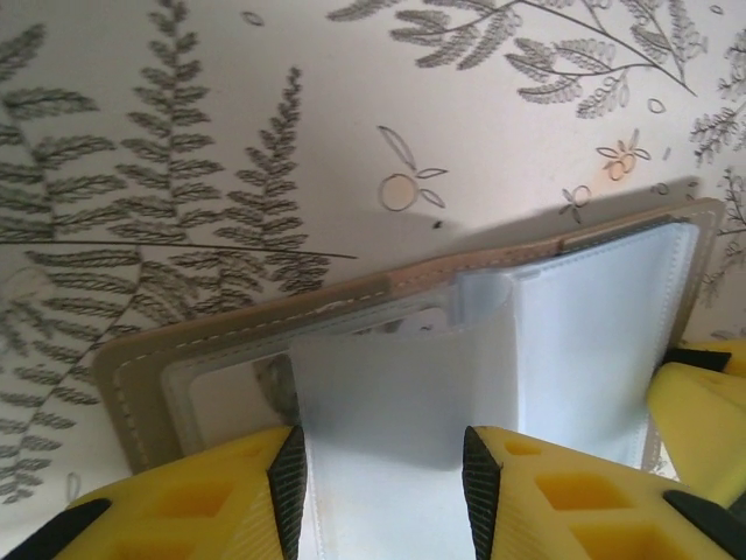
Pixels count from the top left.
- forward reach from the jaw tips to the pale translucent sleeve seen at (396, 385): 9 millimeters
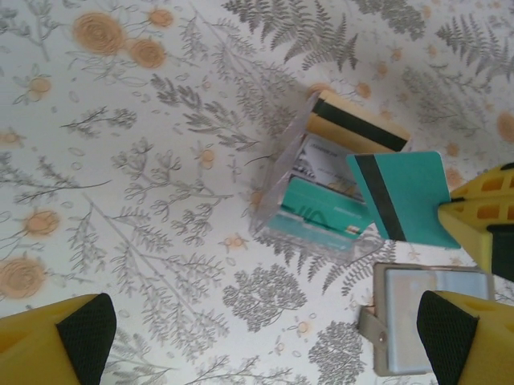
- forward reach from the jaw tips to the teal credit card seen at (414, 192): 102 millimeters
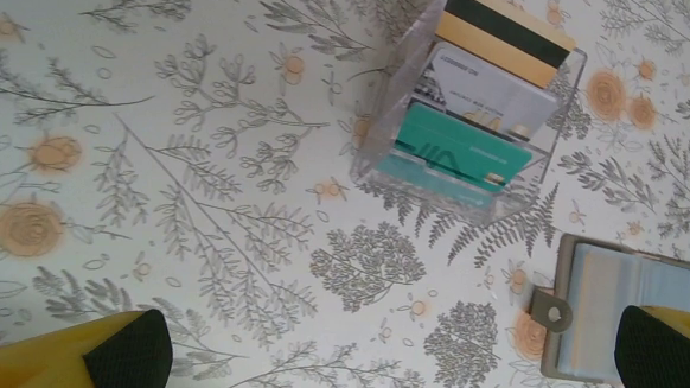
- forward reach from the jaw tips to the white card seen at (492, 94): 193 millimeters
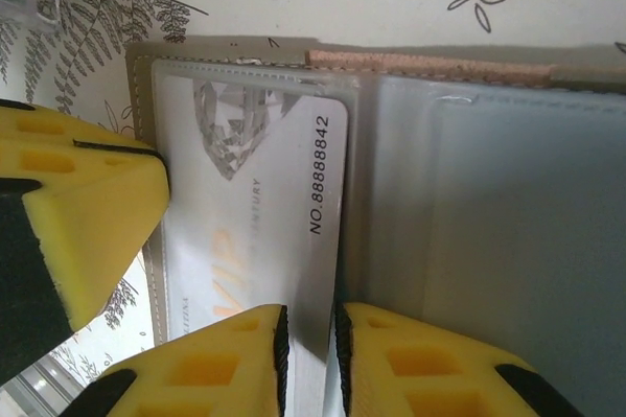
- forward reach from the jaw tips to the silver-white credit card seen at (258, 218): 12 millimeters
